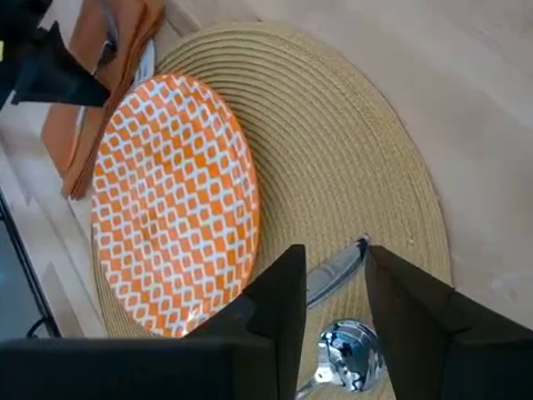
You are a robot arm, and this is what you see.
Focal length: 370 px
Input: To narrow the gripper's gap from the spoon at x=350, y=360, is a move to the left or to the right needed?
Output: right
Input: On which side of the tan placemat at x=345, y=185 does the gripper appear in the picture, right or left?
Output: left
Input: Measured from the tan placemat at x=345, y=185, is the spoon at x=350, y=360 up or down in the camera frame?
Output: down
